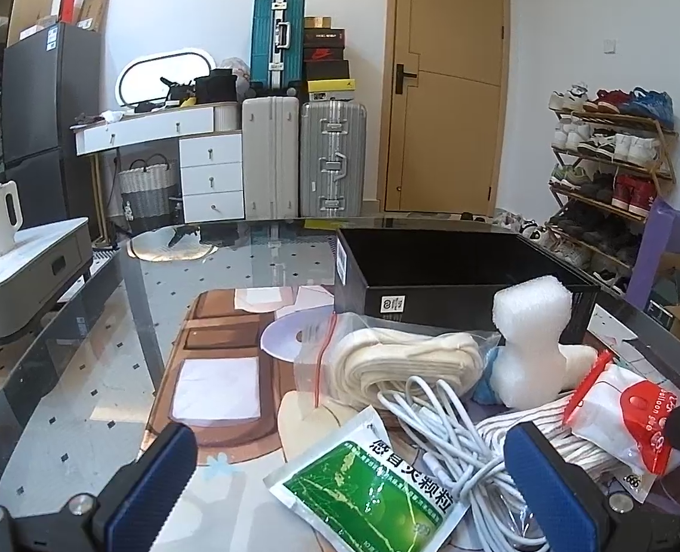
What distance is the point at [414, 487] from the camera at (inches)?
5.4
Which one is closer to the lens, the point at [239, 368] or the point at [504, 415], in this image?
point at [504, 415]
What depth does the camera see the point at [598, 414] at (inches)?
5.2
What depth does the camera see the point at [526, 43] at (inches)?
75.5
